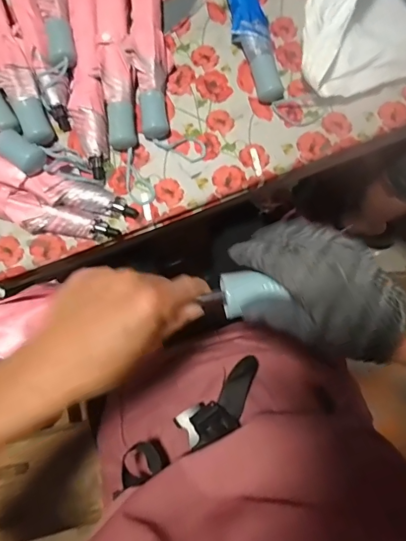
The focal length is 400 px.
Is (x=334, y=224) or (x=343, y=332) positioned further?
(x=334, y=224)

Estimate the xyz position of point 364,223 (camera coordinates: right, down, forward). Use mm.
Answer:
(488, -146, 1187)

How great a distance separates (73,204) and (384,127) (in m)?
0.463

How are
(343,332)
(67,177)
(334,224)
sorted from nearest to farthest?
(343,332) → (67,177) → (334,224)

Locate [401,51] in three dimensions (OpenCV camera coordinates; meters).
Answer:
(0.300, -0.331, 0.558)

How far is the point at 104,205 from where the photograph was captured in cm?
53.4

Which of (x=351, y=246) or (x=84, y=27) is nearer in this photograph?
(x=351, y=246)

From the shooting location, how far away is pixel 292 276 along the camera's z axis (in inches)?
12.19

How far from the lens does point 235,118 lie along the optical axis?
56.5 cm

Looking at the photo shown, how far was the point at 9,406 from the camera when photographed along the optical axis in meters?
0.276

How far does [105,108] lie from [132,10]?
15.9cm

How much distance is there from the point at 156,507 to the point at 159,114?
0.452m

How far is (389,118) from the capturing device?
56.5cm

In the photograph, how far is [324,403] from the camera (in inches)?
17.15

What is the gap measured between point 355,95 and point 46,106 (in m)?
0.450

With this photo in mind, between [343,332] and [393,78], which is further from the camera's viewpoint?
[393,78]

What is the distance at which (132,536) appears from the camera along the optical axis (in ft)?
0.978

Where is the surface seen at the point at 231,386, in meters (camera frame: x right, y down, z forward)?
(0.030, 0.120, 0.441)

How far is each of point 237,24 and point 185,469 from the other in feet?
1.838

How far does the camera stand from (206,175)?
0.557 m

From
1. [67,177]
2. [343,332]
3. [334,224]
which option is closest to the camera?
[343,332]

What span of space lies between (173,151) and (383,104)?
12.66 inches

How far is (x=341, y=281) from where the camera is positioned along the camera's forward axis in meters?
0.300
